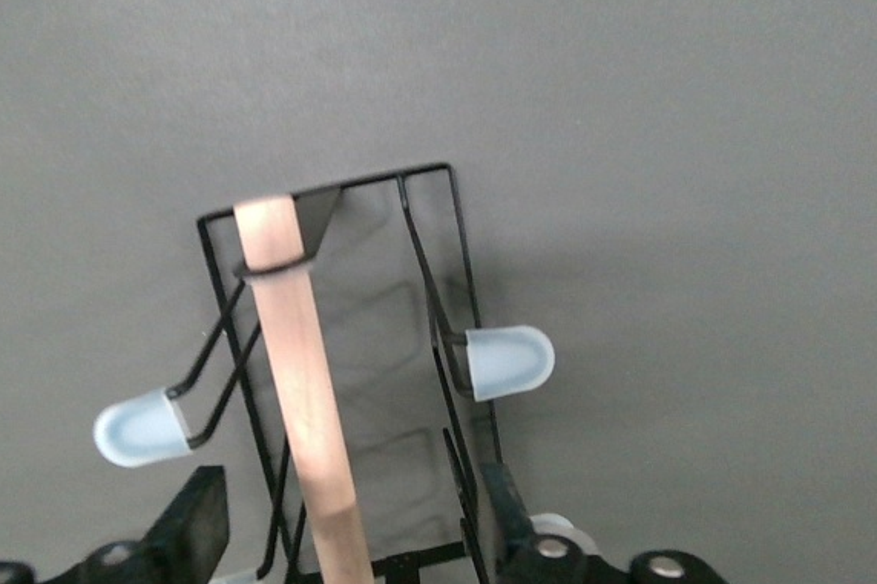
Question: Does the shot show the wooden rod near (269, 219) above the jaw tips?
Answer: Yes.

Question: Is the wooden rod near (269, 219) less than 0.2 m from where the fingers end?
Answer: Yes.

